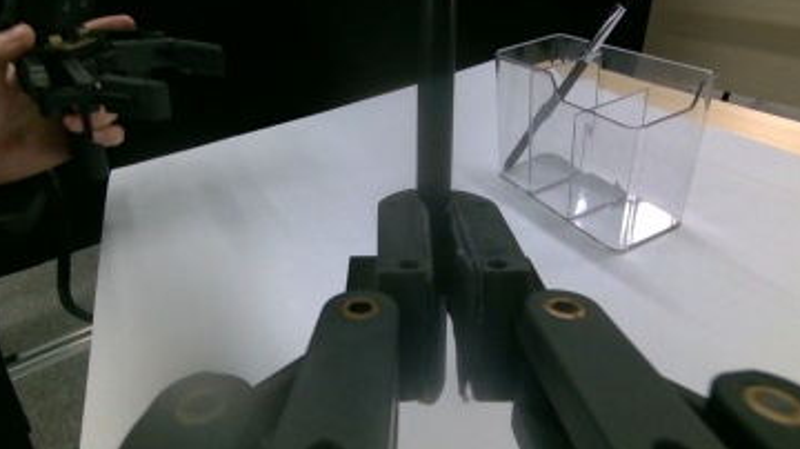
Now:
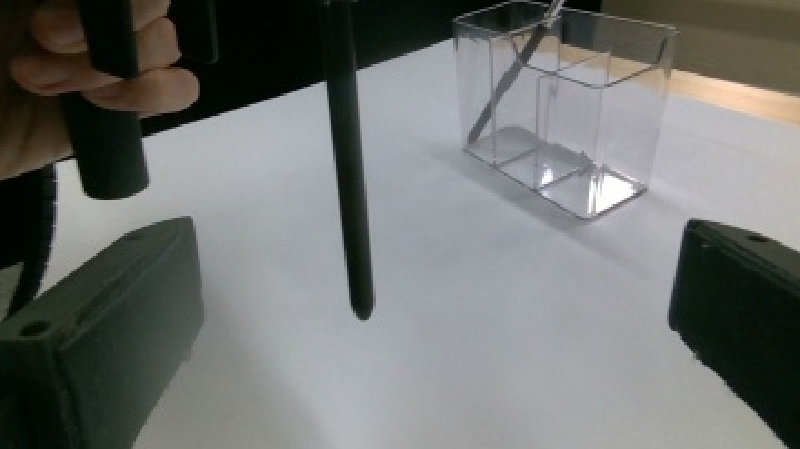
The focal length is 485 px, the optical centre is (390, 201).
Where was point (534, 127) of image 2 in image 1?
[570, 157]
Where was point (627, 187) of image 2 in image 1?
[661, 221]
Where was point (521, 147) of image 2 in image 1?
[556, 176]
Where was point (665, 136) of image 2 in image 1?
[702, 171]
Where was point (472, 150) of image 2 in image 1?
[508, 176]
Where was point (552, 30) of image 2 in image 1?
[592, 63]
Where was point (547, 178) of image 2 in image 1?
[581, 208]
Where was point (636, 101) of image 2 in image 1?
[672, 140]
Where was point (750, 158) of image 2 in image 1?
[788, 198]
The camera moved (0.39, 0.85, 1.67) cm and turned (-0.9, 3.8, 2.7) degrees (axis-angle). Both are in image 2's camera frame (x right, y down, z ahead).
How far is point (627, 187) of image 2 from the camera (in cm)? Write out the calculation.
Same point in image 1: (661, 221)
Lens distortion: small
Without the rotation = (661, 221) rotated by (0.9, -3.8, -2.7) degrees = (621, 201)
Disparity in y = 201 - 187 = 14 px
Pixels from centre = 201 - 201 = 0 px
Depth = (focal length * move down - pixels from centre * move ahead) / disparity = (485 * 0.85 - 0 * 1.67) / 14 = (412.25 - 0) / 14 = 412.25 / 14 = 29.4 cm
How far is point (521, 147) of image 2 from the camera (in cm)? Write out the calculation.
Same point in image 1: (556, 176)
Lens distortion: small
Without the rotation = (556, 176) rotated by (0.9, -3.8, -2.7) degrees = (519, 162)
Disparity in y = 162 - 147 = 15 px
Pixels from centre = 162 - 201 = -39 px
Depth = (focal length * move down - pixels from centre * move ahead) / disparity = (485 * 0.85 - (-39) * 1.67) / 15 = (412.25 - (-65.13)) / 15 = 477.38 / 15 = 31.8 cm
